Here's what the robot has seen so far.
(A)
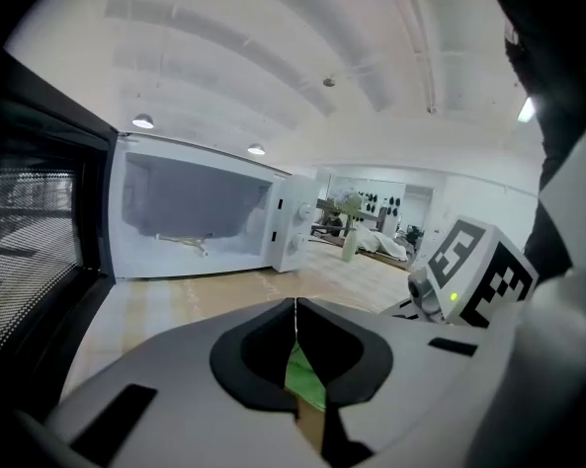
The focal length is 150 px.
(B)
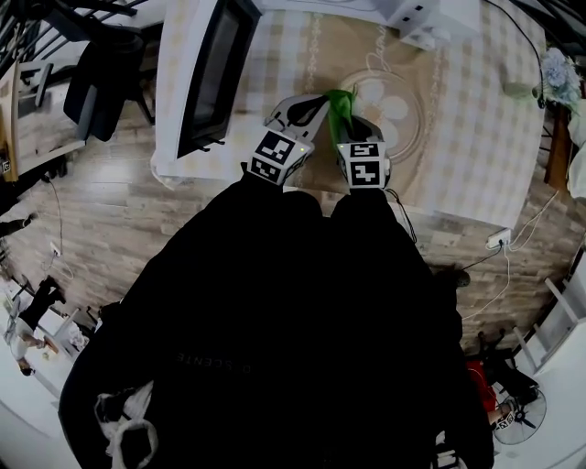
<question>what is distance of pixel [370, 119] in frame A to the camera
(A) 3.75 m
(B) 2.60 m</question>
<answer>(B) 2.60 m</answer>
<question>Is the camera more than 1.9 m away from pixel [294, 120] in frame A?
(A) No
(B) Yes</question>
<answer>(B) Yes</answer>
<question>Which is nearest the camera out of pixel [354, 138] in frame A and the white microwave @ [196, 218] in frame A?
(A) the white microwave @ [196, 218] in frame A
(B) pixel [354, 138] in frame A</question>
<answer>(A) the white microwave @ [196, 218] in frame A</answer>
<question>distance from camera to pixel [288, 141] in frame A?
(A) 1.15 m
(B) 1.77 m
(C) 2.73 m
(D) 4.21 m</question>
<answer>(D) 4.21 m</answer>
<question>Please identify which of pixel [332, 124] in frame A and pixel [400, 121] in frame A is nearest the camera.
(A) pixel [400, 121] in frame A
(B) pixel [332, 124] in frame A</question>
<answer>(A) pixel [400, 121] in frame A</answer>
